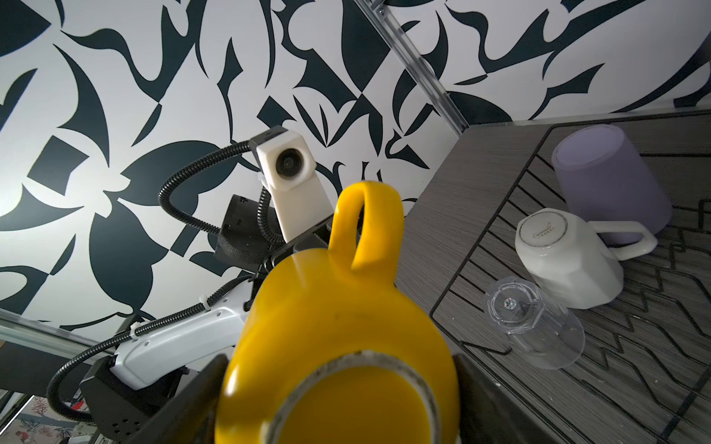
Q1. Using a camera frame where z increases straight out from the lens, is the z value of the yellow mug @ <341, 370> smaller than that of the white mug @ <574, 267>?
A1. yes

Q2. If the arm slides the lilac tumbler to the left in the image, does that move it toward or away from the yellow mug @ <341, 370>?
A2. toward

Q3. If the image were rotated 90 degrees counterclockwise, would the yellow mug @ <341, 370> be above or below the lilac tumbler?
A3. below

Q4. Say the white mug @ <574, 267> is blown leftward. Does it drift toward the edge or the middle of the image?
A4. the middle

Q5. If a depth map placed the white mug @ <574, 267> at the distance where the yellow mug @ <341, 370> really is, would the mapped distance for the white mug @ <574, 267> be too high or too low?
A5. too low

